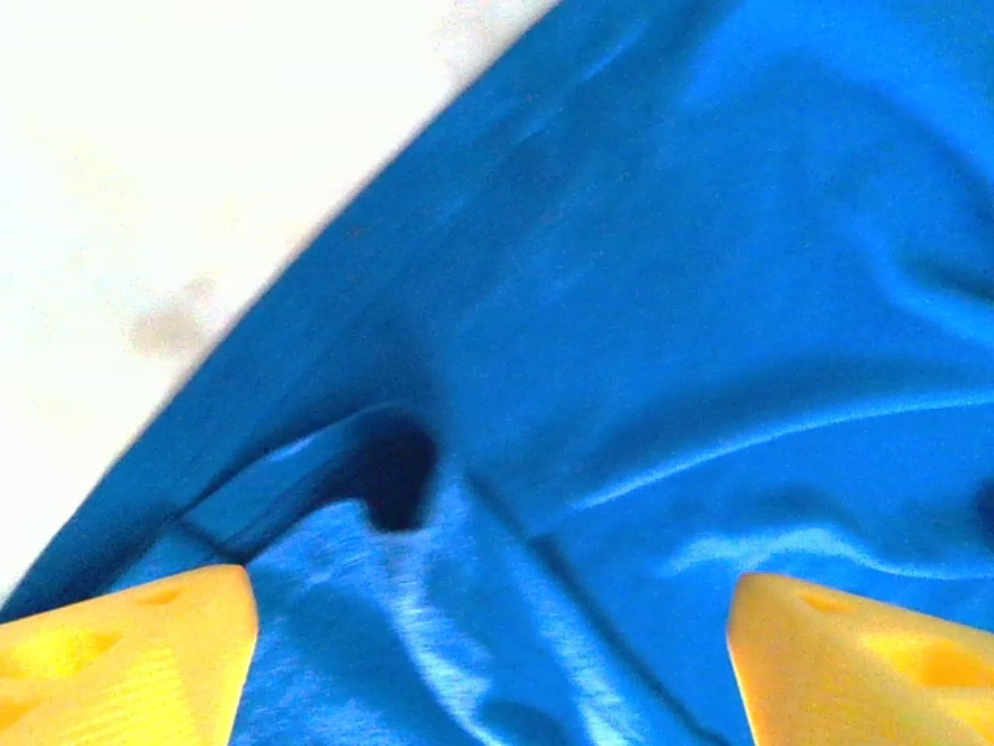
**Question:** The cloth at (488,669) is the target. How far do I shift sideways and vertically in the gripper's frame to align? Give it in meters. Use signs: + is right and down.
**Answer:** (-0.001, +0.074)

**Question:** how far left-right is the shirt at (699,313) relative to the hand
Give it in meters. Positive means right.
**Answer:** +0.059

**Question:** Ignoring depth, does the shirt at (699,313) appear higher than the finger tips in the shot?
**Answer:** yes

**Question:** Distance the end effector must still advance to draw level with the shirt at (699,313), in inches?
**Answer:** 3.8

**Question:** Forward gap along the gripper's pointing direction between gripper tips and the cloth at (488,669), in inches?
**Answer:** 1.8

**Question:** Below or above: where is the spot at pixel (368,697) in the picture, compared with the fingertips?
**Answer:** below

